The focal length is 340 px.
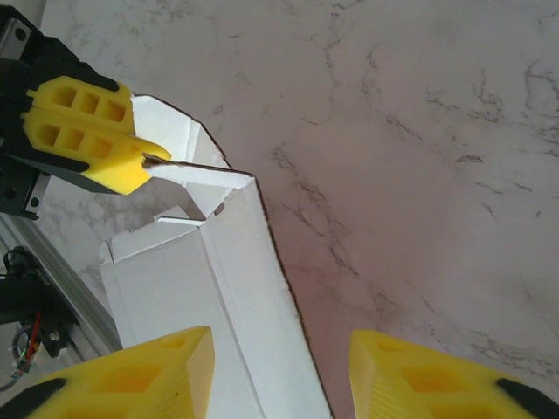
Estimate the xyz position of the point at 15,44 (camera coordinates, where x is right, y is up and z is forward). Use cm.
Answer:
(-13.7, 8.7, 17.7)

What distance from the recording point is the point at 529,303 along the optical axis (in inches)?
7.61

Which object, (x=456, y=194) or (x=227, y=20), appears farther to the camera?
(x=227, y=20)

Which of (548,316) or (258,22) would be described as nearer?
(548,316)

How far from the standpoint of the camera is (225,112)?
0.329m

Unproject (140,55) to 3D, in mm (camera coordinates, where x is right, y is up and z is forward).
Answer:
(-167, 189, 410)

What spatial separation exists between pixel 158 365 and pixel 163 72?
0.380 meters

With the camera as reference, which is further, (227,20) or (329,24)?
(227,20)

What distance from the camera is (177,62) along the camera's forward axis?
37.1 centimetres

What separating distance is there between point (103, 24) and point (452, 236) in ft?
1.648

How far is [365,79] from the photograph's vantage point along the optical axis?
0.254 meters

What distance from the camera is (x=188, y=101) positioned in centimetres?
35.8

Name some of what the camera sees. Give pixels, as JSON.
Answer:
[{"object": "white wall", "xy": [253, 297]}]

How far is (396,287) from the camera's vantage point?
234 mm

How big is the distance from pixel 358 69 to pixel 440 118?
73 millimetres

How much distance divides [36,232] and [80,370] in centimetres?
58.0

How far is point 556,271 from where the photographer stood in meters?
0.188

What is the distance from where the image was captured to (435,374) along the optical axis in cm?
7.1
